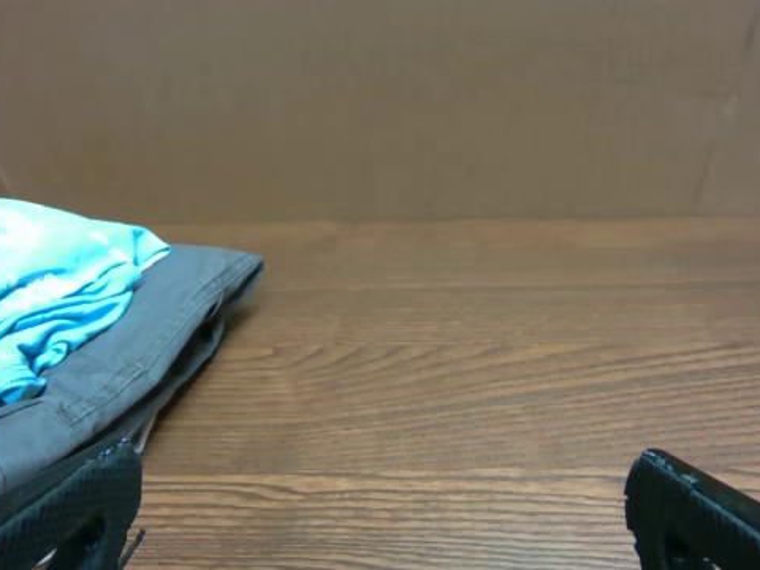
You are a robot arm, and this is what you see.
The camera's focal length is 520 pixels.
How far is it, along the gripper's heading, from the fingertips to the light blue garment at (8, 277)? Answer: approximately 8.2 in
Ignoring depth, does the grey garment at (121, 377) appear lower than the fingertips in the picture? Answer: no
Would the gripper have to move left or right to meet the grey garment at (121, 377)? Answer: left
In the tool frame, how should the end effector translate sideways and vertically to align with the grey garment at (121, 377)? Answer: left 5.9 in; down 3.9 in
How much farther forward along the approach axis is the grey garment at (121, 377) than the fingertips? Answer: approximately 6.4 in
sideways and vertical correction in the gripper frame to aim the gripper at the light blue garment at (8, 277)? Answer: left 9.1 in; down 2.3 in
